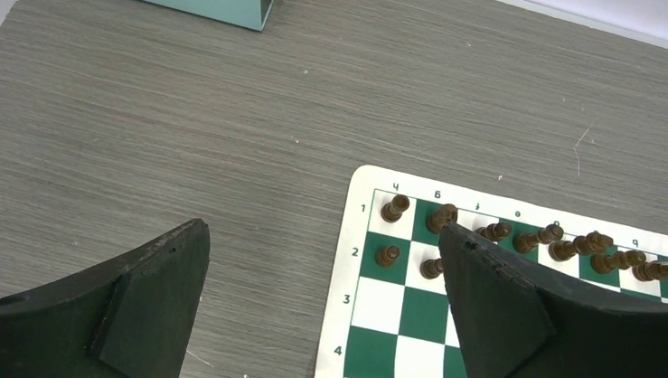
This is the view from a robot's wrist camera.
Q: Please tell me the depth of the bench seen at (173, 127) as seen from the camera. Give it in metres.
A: 0.325 m.
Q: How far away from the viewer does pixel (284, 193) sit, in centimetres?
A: 32.0 cm.
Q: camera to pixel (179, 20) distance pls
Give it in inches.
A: 14.2 in.
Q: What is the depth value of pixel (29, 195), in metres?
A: 0.292 m.
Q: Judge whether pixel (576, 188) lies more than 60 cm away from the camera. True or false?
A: False.
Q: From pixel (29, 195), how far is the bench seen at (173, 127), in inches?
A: 4.6 in.
